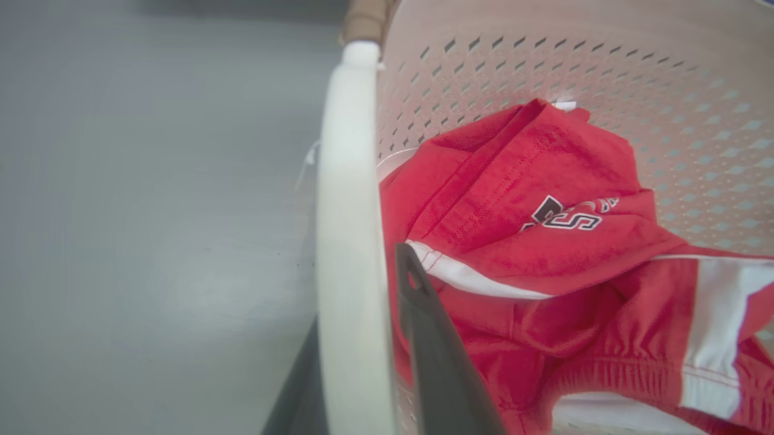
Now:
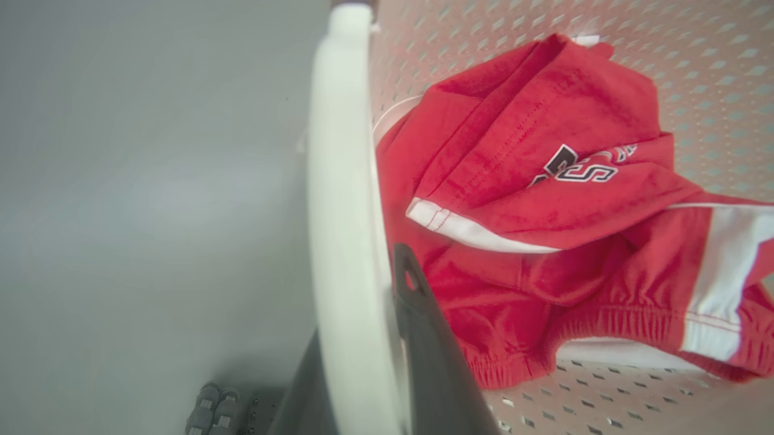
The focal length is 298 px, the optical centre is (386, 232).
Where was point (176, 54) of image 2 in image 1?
[89, 304]
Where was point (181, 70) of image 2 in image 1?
[94, 332]
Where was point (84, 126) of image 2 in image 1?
out of view
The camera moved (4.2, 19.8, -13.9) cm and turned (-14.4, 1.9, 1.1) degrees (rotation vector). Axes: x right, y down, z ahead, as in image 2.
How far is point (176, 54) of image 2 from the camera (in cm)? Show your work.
Same point in image 1: (89, 304)
Lens distortion: too large to triangulate
Depth ≈ 31.3 cm
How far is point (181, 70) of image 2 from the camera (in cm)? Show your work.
Same point in image 1: (94, 332)
Lens distortion: too large to triangulate
Depth ≈ 31.6 cm
